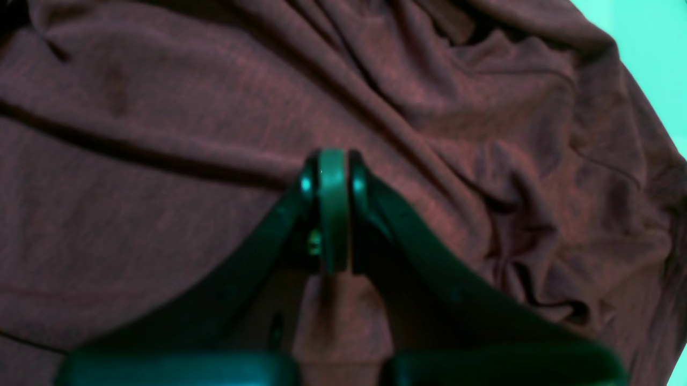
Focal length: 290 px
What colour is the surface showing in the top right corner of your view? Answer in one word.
Turquoise
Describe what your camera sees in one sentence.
A crumpled, dark brownish-purple piece of fabric fills most of the view, with my dark gripper fingers in front of it and a bit of pale turquoise surface showing at the right.
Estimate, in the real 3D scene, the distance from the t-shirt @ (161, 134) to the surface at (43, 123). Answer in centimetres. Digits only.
4.1
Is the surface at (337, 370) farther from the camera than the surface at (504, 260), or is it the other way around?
surface at (504, 260)
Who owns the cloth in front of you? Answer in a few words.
Can't tell from the photo.
